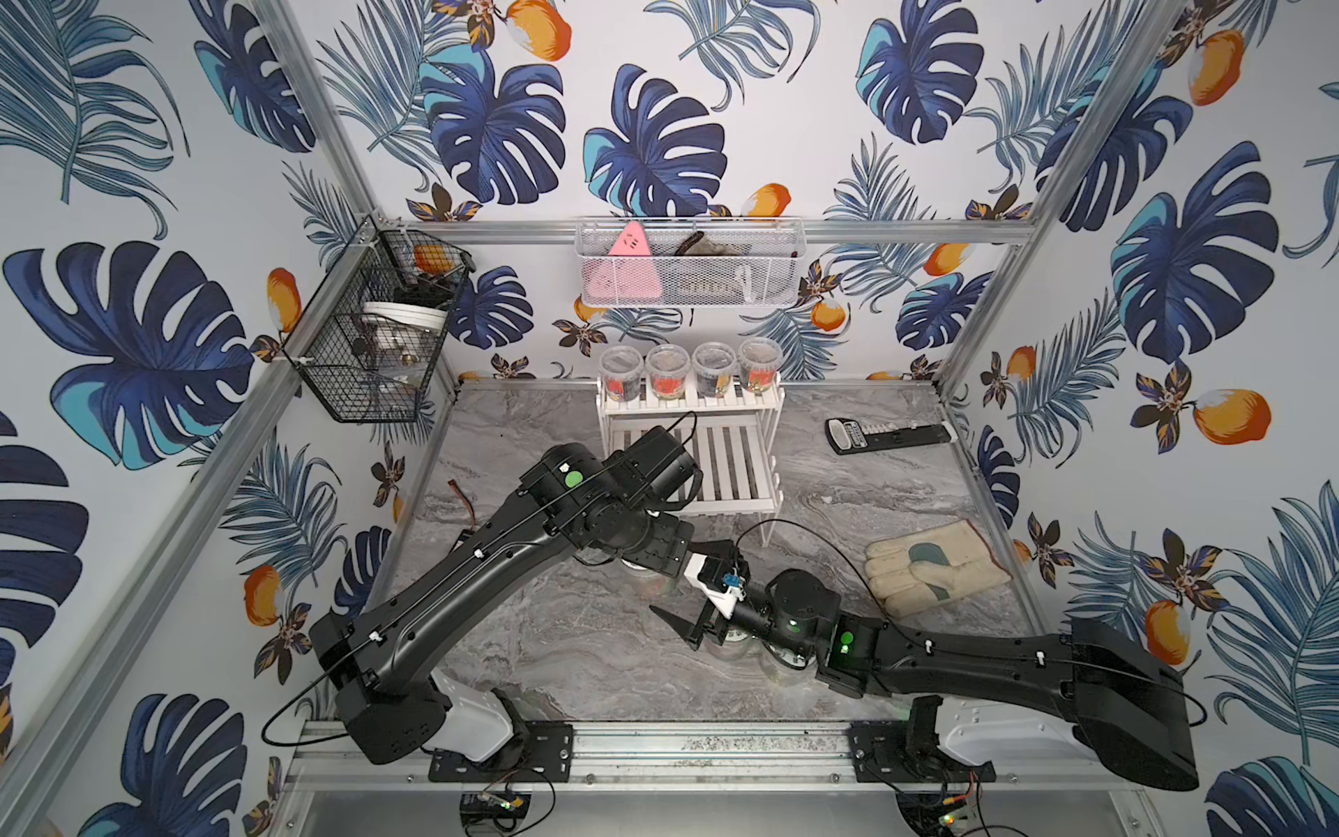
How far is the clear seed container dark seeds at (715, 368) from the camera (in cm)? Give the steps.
Real size ≈ 9.0 cm
Endpoints: (715, 339), (715, 396)
Size in the image = 396 - 339 = 57 px
Focal length ≈ 520 px
Depth = focal length * real size / size in the image = 520 * 9.0 / 57 = 82.1 cm
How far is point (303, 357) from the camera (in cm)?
72.0
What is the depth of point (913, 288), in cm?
107.7
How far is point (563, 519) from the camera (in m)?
0.422
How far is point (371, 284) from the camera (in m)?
0.962
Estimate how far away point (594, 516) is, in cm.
43.3
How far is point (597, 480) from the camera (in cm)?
43.8
